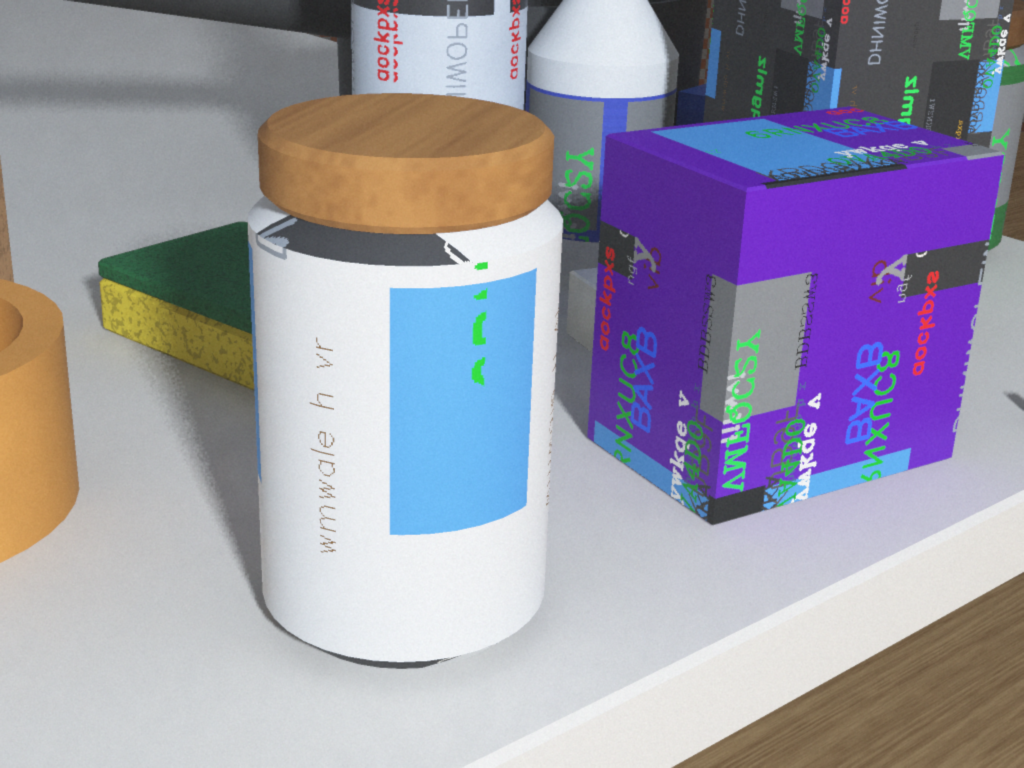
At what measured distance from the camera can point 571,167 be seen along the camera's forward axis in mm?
550

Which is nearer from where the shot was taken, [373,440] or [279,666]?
[373,440]

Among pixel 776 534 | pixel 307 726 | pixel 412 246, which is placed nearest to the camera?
pixel 412 246

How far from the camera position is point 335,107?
12.19 inches

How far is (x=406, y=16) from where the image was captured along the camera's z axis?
1.532 feet

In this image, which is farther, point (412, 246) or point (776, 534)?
point (776, 534)

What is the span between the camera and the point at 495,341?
0.950ft

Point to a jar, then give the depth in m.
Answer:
(404, 372), 0.285 m

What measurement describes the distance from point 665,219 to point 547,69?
184mm

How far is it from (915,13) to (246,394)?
237 millimetres

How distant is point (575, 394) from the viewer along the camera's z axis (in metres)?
0.462

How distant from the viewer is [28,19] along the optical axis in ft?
3.442

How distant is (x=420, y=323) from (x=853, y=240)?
14.2 cm

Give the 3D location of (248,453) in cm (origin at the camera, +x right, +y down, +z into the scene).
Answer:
(-7.6, 2.0, 41.6)

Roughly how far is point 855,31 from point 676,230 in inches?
4.21

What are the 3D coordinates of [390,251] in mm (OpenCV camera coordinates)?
(-23, -26, 278)

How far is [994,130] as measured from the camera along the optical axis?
57.2 cm

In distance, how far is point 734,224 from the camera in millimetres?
354
